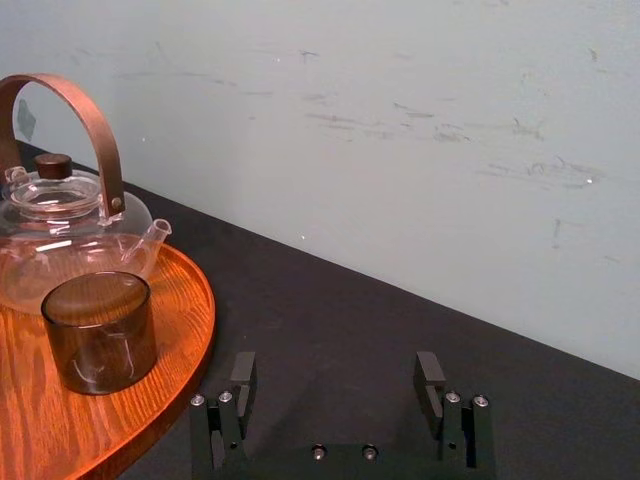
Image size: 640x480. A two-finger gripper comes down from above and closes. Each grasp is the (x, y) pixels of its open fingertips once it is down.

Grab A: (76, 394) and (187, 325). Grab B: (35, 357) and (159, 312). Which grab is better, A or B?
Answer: B

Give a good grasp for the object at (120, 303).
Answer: [[31, 353], [168, 320]]

